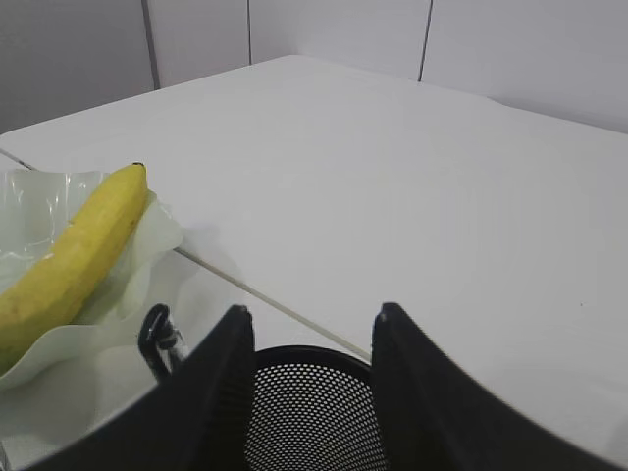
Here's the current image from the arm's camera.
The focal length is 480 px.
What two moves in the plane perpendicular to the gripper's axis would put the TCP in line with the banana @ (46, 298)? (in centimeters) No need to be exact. left by 16 cm, then down by 10 cm
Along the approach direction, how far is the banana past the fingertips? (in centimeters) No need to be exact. ~16 cm
